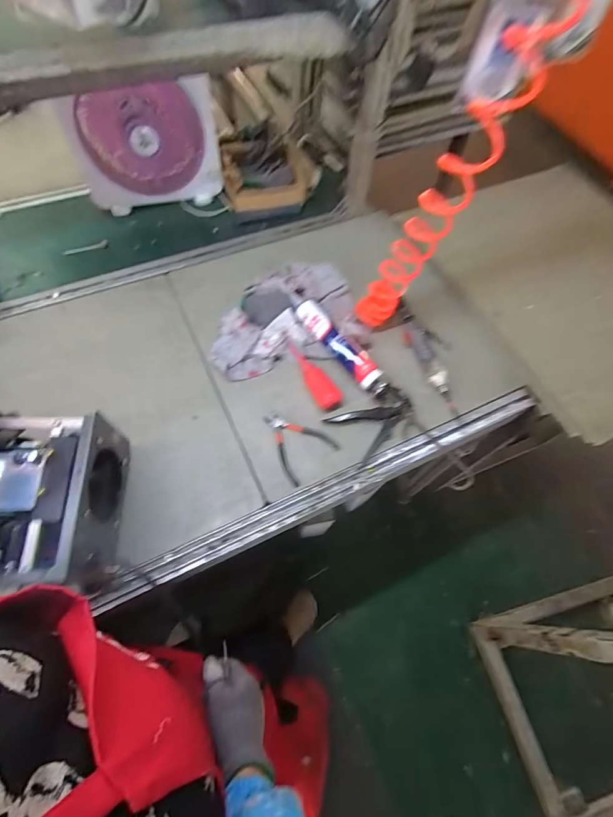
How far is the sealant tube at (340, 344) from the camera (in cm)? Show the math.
Endpoints: (300, 302), (380, 387)
Real span ≈ 24.0 cm
Span in pixels = √((380 - 300)² + (387 - 302)²) = 117 px
Focal length ≈ 390 px
Distance = focal length × real span / span in pixels = 390 × 24.0 / 117 = 80.0 cm
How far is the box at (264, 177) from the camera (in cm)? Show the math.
Endpoints: (222, 171), (319, 171)
Real span ≈ 25.6 cm
Span in pixels = 319 - 222 = 97 px
Distance = focal length × real span / span in pixels = 390 × 25.6 / 97 = 102.9 cm
